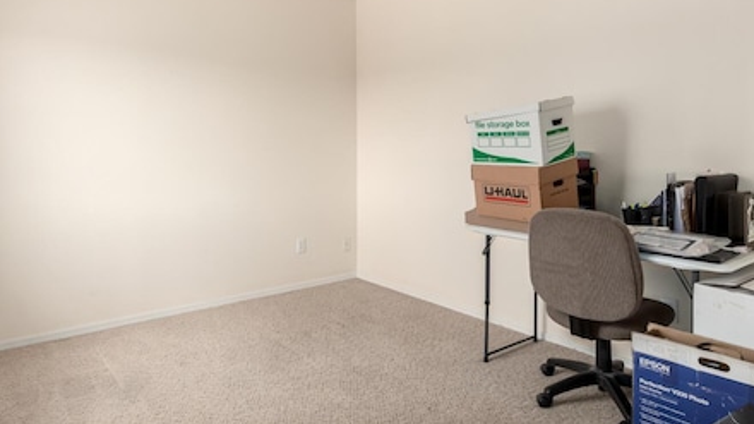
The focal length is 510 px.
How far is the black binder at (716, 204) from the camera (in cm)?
220.1
